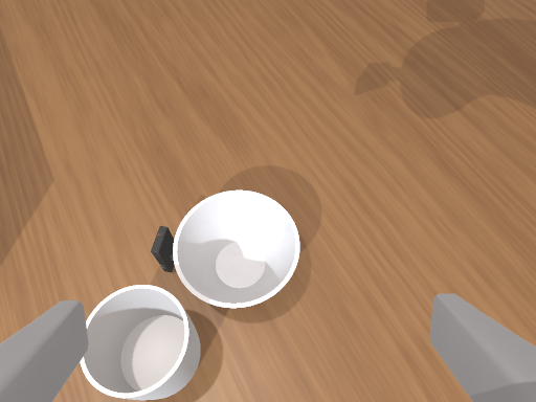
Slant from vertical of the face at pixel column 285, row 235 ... 27°
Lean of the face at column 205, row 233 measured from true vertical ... 31°
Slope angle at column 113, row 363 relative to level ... 86°
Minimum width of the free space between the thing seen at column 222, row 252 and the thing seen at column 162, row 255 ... 1.0 centimetres
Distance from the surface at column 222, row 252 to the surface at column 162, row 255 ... 7.0 centimetres
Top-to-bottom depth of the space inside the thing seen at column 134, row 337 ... 8.1 centimetres
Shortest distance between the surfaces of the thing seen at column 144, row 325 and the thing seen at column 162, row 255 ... 4.0 centimetres
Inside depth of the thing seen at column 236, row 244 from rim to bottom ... 5.4 centimetres
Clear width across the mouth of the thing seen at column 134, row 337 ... 8.1 centimetres
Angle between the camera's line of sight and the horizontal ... 61°
